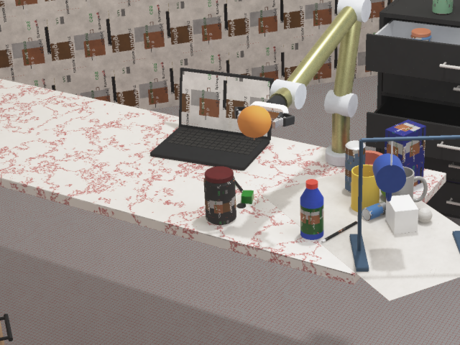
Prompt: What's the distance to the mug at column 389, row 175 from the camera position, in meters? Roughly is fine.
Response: about 2.4 metres

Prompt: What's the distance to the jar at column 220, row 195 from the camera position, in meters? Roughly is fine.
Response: about 2.6 metres

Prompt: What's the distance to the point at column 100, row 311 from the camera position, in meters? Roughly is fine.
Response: about 3.6 metres

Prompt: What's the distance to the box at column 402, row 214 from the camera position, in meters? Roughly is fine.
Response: about 2.5 metres

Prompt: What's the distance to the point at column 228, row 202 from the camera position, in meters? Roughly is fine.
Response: about 2.6 metres

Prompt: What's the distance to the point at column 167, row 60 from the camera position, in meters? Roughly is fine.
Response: about 5.1 metres

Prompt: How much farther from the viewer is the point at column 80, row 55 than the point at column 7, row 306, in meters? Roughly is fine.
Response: about 1.3 metres

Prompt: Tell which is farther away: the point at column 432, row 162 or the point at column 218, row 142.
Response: the point at column 432, row 162

